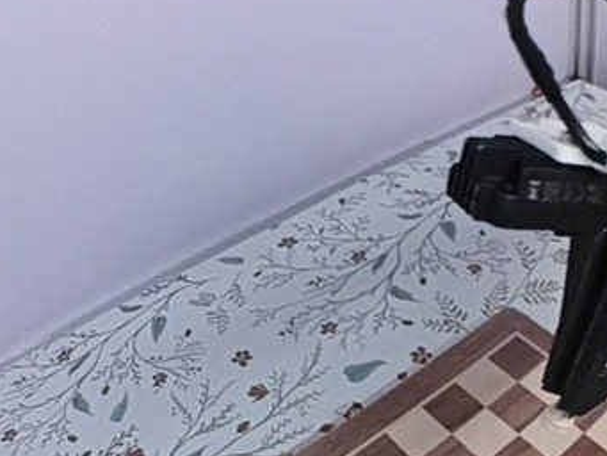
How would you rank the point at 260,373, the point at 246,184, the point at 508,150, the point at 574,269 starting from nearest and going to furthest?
1. the point at 508,150
2. the point at 574,269
3. the point at 260,373
4. the point at 246,184

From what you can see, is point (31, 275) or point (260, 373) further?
point (31, 275)

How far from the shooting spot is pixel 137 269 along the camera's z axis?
0.593 metres

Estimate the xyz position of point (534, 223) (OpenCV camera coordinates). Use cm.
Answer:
(7.4, -0.2, 18.4)

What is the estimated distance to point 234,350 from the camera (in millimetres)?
486

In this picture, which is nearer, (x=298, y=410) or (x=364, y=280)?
(x=298, y=410)

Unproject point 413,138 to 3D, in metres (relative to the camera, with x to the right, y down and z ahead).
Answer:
(0.132, -0.109, 0.717)

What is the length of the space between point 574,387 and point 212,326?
0.339 metres

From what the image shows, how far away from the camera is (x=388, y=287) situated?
51.3 centimetres

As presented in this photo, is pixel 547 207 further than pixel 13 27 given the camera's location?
No

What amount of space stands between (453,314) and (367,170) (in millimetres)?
266

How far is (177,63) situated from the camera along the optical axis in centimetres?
52.5

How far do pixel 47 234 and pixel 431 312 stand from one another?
1.142 feet

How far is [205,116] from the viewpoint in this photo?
0.564 m

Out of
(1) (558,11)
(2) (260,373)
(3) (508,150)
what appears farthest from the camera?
(1) (558,11)

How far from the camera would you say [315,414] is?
16.57 inches

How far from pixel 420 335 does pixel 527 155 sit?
1.001ft

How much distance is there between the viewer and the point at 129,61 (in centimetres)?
50.2

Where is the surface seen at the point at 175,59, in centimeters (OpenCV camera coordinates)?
(-11.5, -15.1, 52.4)

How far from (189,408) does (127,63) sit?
11.57 inches

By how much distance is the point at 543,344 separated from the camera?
40.1 centimetres

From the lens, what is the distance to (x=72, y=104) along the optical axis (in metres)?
0.490

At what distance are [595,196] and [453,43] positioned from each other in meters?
0.549
